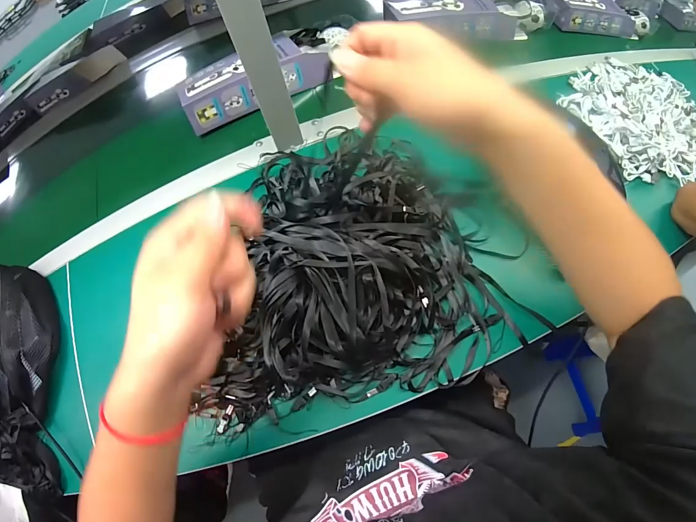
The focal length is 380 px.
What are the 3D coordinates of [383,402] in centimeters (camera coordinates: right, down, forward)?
(3.8, 14.8, 37.5)

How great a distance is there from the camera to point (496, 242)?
16.88 inches

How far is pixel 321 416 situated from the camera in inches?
14.77

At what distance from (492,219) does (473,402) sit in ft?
0.872

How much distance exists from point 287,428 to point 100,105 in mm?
735

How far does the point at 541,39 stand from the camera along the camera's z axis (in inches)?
23.18

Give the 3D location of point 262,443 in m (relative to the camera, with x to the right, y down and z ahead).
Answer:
(-0.093, 0.198, 0.368)

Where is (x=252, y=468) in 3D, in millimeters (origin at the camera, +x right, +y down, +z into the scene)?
(-163, 354, 557)

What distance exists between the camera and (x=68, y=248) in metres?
0.472

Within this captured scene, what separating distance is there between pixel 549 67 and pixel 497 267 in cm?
38.1

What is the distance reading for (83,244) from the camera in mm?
465

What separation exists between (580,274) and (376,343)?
8.25 inches

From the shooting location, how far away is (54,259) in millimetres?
468

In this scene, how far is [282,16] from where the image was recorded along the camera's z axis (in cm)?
103.4

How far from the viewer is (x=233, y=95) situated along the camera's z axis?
0.497 meters

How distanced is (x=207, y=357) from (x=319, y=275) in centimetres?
16.9

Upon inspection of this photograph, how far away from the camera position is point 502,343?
15.29 inches
